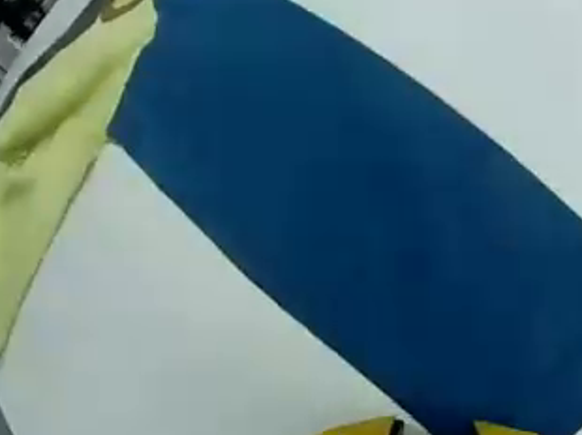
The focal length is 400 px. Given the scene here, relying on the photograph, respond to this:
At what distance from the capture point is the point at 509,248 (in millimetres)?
122

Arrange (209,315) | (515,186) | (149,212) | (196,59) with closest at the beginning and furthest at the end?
(515,186), (209,315), (149,212), (196,59)

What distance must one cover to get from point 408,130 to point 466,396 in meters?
0.107

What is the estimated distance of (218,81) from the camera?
0.741ft

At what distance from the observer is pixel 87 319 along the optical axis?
0.218 meters

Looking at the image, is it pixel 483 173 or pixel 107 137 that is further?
pixel 107 137

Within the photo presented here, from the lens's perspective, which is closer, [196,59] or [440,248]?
[440,248]

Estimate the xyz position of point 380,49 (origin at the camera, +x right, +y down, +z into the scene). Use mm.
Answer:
(40, -85, 184)

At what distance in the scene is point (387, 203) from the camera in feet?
0.491

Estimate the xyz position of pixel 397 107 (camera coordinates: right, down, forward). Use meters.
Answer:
(0.044, -0.048, 0.164)

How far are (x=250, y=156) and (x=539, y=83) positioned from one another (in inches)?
5.40

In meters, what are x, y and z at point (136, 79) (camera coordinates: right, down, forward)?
(-0.123, -0.100, 0.271)

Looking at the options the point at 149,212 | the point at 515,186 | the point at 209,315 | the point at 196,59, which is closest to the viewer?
the point at 515,186

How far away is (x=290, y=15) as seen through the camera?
222 mm

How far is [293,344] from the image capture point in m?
0.150

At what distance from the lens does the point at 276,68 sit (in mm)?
207

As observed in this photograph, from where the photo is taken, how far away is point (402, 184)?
15.0 cm

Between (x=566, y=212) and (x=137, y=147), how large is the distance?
0.239m

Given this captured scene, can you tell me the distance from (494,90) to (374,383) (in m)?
0.130

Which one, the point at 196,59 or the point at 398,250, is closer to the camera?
the point at 398,250

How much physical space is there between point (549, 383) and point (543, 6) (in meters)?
0.181

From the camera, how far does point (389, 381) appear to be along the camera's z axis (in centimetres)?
12.7

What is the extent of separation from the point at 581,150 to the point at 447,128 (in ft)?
0.182
